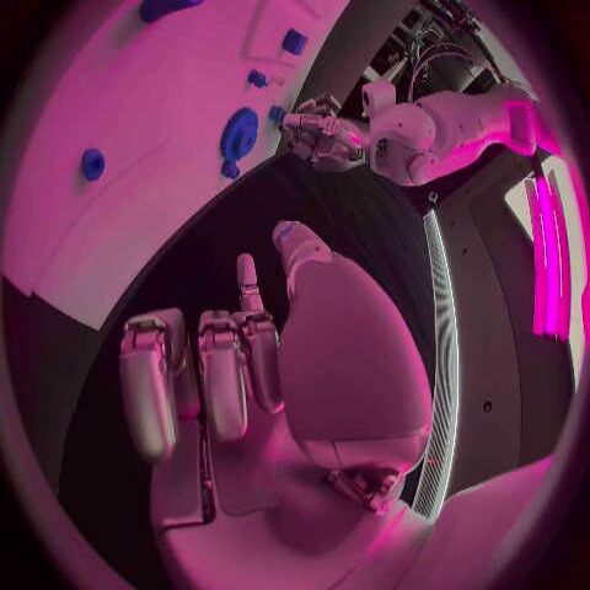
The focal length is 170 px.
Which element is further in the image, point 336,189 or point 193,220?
point 336,189

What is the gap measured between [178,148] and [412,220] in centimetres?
221.2

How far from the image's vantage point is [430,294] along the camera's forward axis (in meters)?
1.27

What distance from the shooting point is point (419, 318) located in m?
1.07

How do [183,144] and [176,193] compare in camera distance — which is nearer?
[183,144]

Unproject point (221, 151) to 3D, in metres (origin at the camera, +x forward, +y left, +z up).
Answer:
(0.165, 0.086, 0.143)

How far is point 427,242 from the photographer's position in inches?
63.81

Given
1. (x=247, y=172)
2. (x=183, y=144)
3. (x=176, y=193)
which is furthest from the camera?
(x=247, y=172)

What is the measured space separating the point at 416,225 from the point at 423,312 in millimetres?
1006

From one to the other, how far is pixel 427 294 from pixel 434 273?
1.286ft

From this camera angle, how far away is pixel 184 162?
0.419ft

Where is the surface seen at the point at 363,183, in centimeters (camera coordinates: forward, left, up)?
(128.4, -65.5, 80.9)

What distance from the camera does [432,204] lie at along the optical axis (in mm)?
1805

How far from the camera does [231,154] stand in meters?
0.17

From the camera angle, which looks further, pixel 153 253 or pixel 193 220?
pixel 193 220

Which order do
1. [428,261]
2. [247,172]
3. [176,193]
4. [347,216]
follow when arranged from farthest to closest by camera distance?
[428,261] > [347,216] > [247,172] > [176,193]

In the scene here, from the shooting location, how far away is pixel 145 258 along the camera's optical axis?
0.491 ft

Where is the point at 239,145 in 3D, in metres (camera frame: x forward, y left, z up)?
(0.164, 0.063, 0.146)

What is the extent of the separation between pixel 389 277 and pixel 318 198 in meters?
0.64

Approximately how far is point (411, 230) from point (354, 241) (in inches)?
42.18

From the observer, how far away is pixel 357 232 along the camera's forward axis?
1011 mm

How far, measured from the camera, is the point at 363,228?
3.471 feet

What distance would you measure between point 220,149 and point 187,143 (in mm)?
58
